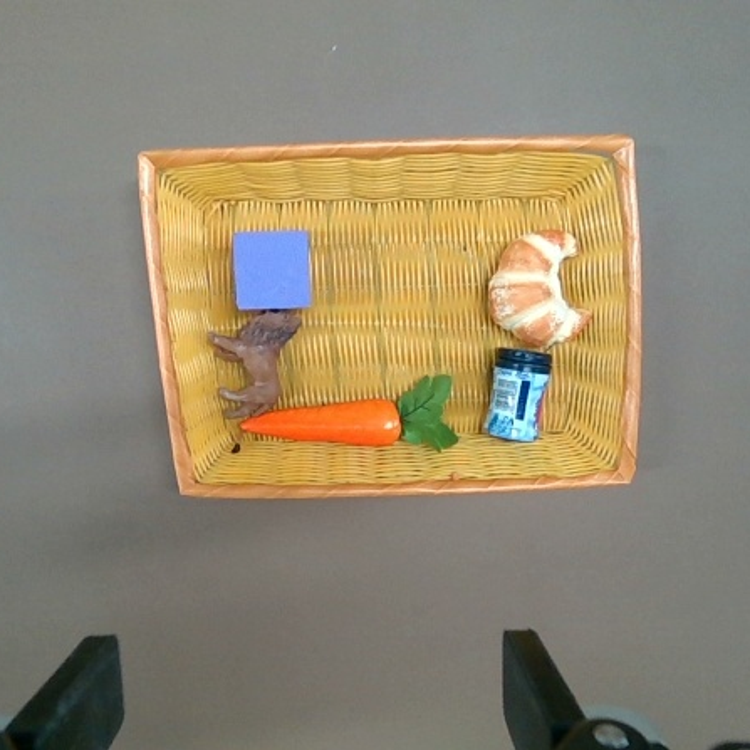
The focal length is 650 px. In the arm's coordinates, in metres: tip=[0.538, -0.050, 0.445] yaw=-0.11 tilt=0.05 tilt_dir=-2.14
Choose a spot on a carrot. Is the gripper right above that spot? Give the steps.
Carrot: pixel (375, 423)
Going straight down, the gripper lands at: (352, 392)
Gap right in the image ≈ 0.020 m
Gap up in the image ≈ -0.025 m
Image right, in the arm's axes = (cos(yaw), sin(yaw)) = (cos(-0.11), sin(-0.11)) = (0.994, -0.110)
Image up, in the arm's axes = (-sin(yaw), cos(yaw)) = (0.110, 0.994)
Move = gap right × image right + gap up × image up = 0.020 × (0.994, -0.110) + (-0.025) × (0.110, 0.994) = (0.017, -0.027) m
New position = tip + move = (0.538, -0.050) + (0.017, -0.027) = (0.555, -0.077) m
Distance to move = √(0.017² + (-0.027)²) = 0.032 m
Lined up (within 0.02 m)? 0.032 ≥ 0.02, so no
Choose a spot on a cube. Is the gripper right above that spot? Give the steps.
Cube: pixel (270, 259)
Going straight down, the gripper lands at: (352, 392)
Gap right in the image ≈ -0.063 m
Gap up in the image ≈ 0.117 m
Image right, in the arm's axes = (cos(yaw), sin(yaw)) = (cos(-0.11), sin(-0.11)) = (0.994, -0.110)
Image up, in the arm's axes = (-sin(yaw), cos(yaw)) = (0.110, 0.994)
Move = gap right × image right + gap up × image up = -0.063 × (0.994, -0.110) + 0.117 × (0.110, 0.994) = (-0.050, 0.123) m
New position = tip + move = (0.538, -0.050) + (-0.050, 0.123) = (0.488, 0.073) m
Distance to move = √((-0.050)² + 0.123²) = 0.133 m
Lined up (within 0.02 m)? 0.133 ≥ 0.02, so no
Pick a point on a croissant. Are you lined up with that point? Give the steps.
Croissant: pixel (527, 306)
Going straight down, the gripper lands at: (352, 392)
Gap right in the image ≈ 0.150 m
Gap up in the image ≈ 0.078 m
Image right, in the arm's axes = (cos(yaw), sin(yaw)) = (cos(-0.11), sin(-0.11)) = (0.994, -0.110)
Image up, in the arm's axes = (-sin(yaw), cos(yaw)) = (0.110, 0.994)
Move = gap right × image right + gap up × image up = 0.150 × (0.994, -0.110) + 0.078 × (0.110, 0.994) = (0.158, 0.061) m
New position = tip + move = (0.538, -0.050) + (0.158, 0.061) = (0.696, 0.011) m
Distance to move = √(0.158² + 0.061²) = 0.169 m
Lined up (within 0.02 m)? 0.169 ≥ 0.02, so no
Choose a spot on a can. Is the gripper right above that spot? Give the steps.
Can: pixel (524, 369)
Going straight down, the gripper lands at: (352, 392)
Gap right in the image ≈ 0.149 m
Gap up in the image ≈ 0.024 m
Image right, in the arm's axes = (cos(yaw), sin(yaw)) = (cos(-0.11), sin(-0.11)) = (0.994, -0.110)
Image up, in the arm's axes = (-sin(yaw), cos(yaw)) = (0.110, 0.994)
Move = gap right × image right + gap up × image up = 0.149 × (0.994, -0.110) + 0.024 × (0.110, 0.994) = (0.151, 0.007) m
New position = tip + move = (0.538, -0.050) + (0.151, 0.007) = (0.689, -0.043) m
Distance to move = √(0.151² + 0.007²) = 0.151 m
Lined up (within 0.02 m)? 0.151 ≥ 0.02, so no
